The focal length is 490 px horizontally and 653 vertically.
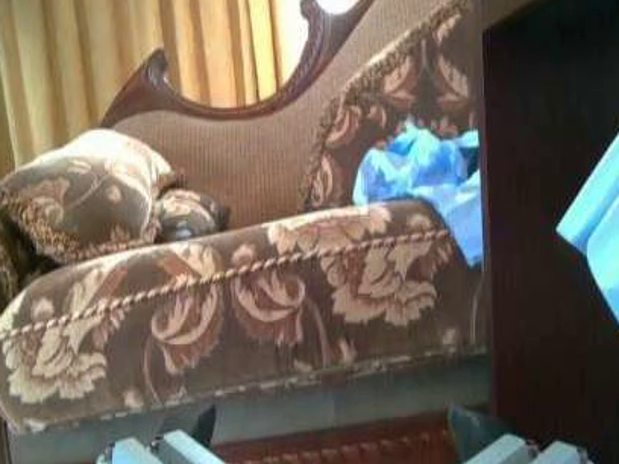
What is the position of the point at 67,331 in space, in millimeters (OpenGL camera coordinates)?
(-445, -137, -892)

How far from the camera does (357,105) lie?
1543 mm

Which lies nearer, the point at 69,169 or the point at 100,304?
the point at 100,304

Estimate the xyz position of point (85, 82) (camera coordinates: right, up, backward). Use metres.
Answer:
(-1.119, 0.559, -2.459)

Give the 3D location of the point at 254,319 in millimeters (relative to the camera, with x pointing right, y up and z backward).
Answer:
(-101, -119, -893)

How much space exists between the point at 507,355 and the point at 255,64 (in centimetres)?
202.4

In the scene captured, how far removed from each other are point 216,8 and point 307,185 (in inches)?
47.64

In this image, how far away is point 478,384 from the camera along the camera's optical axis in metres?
0.97

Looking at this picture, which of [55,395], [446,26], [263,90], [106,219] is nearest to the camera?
[55,395]

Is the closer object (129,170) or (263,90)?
(129,170)

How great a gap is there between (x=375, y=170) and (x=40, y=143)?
1923mm

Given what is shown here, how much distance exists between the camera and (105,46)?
2.44m

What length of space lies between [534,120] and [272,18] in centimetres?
205.4

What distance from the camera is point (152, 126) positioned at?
5.947ft

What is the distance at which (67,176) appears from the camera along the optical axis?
42.68 inches

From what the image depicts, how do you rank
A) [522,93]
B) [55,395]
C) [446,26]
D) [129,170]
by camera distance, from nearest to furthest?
[522,93]
[55,395]
[129,170]
[446,26]

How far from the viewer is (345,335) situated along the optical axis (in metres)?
0.89

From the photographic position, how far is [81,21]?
2.44 m

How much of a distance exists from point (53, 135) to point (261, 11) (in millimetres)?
1139

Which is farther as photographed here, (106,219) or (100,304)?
(106,219)

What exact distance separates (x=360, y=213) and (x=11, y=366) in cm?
69.1

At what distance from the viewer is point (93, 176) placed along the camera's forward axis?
43.99 inches

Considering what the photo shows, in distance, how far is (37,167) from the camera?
1.09 meters
